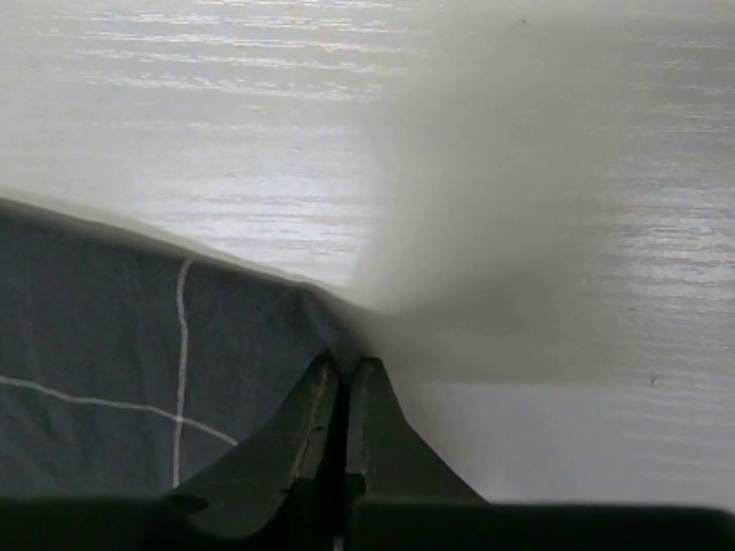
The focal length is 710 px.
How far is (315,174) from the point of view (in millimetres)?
129

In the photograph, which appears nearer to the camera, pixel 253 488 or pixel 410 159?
pixel 253 488

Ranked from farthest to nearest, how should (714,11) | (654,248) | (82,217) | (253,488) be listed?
1. (82,217)
2. (654,248)
3. (714,11)
4. (253,488)

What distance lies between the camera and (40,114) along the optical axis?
0.135 m

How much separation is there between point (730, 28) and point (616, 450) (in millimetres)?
85

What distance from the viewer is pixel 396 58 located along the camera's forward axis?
115 mm

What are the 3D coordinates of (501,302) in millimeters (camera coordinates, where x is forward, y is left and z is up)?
(135, -25, -5)

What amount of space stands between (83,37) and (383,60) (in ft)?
0.176

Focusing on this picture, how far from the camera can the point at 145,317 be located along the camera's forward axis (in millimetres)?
151

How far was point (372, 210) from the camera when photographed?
13.1cm

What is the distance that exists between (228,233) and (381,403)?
48 millimetres

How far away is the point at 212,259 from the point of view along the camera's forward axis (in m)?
0.144

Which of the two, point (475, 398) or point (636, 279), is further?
point (475, 398)

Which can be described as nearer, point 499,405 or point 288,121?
point 288,121

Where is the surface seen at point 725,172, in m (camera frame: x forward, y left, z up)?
(0.113, -0.058, 0.017)

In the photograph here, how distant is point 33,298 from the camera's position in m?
0.156

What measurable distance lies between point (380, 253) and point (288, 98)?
0.109 ft

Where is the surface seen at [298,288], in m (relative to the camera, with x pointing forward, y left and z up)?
(0.141, 0.014, -0.003)

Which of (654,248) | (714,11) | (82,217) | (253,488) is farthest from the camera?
(82,217)

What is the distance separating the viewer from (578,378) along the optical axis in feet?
0.458

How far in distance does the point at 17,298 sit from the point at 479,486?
0.112 meters

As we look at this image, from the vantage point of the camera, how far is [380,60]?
116 mm
